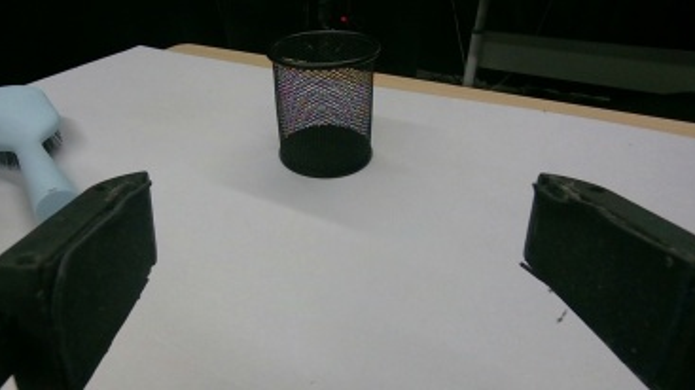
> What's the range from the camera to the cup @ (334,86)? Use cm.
About 29.9 centimetres.
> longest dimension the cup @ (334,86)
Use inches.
Roughly 5.0 inches.
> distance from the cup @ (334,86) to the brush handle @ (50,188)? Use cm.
Close to 21.6 centimetres.
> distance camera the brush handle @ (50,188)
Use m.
It's roughly 0.292 metres from the lens.
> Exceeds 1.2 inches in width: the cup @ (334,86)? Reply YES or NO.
YES
